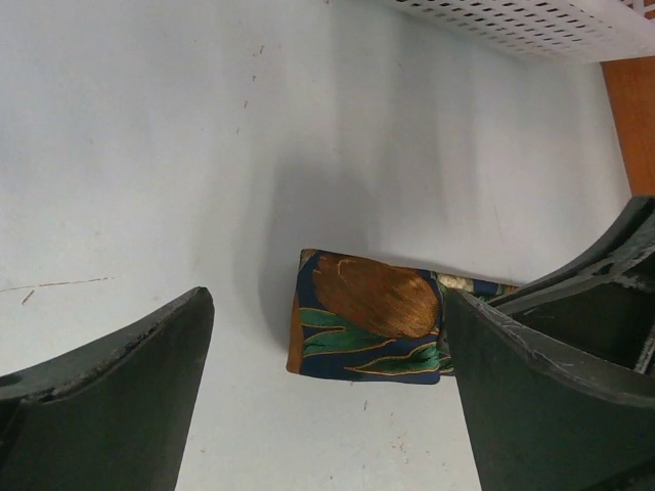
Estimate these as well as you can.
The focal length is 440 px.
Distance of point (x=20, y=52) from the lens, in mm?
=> 171mm
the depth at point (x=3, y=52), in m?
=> 0.168m
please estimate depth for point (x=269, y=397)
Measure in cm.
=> 22.1cm
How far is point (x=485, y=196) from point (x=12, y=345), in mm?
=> 290mm
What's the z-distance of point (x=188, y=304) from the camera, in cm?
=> 12.6cm
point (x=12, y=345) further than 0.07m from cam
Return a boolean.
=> true
